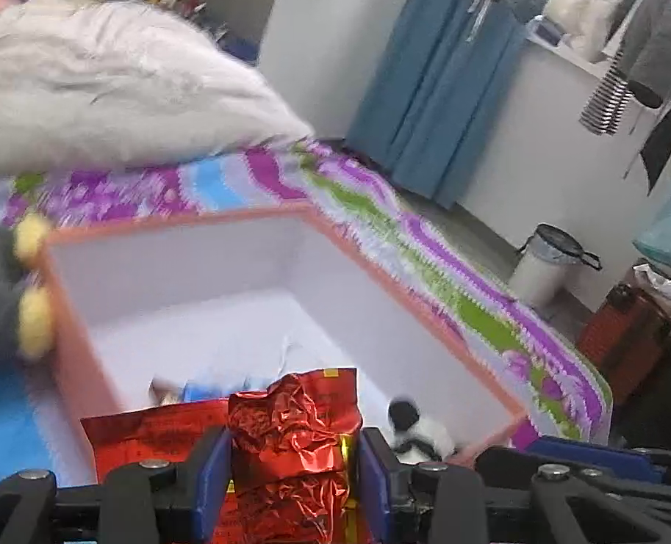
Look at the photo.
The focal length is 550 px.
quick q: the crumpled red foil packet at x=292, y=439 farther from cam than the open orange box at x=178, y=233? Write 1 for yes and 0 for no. 0
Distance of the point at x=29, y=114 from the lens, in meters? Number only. 0.640
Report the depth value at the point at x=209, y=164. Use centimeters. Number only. 84.4
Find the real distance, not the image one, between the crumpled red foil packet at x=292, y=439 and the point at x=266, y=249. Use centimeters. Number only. 48.7
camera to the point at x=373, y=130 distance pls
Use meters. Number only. 2.619
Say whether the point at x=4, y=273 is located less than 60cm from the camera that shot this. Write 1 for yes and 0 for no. 1
